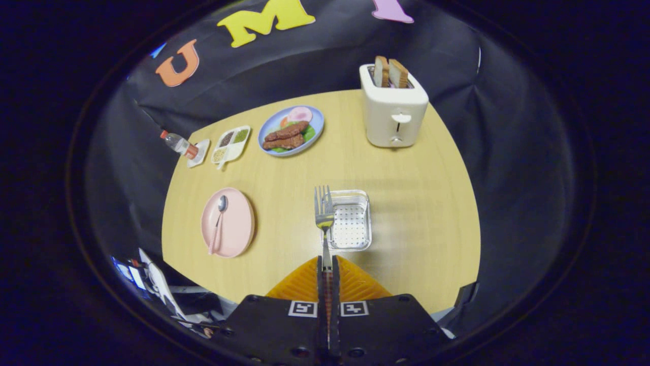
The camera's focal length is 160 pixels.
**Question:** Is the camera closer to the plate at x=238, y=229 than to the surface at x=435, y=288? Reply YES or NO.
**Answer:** NO

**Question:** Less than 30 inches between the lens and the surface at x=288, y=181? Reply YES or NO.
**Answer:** YES

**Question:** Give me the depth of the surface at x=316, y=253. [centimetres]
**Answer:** roughly 31.7 centimetres

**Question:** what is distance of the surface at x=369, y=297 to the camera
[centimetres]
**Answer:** roughly 7.2 centimetres

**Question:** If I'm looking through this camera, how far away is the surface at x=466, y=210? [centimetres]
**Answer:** roughly 27.6 centimetres

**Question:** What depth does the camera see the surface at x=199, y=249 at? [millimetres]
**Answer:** roughly 359 millimetres

